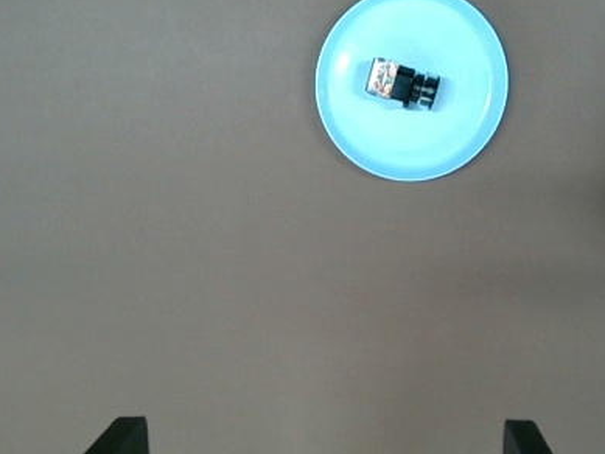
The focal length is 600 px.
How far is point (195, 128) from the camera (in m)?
0.619
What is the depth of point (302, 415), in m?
0.680
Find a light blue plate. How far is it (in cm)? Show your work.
Location: (419, 27)
Edge pixels: (316, 83), (507, 83)
Size in pixels = 507 − 316 = 191 px
True size ≈ 18.5 cm
Depth = focal length × true size ÷ size in pixels = 600 × 18.5 ÷ 191 = 58.1 cm
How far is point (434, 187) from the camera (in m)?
0.619
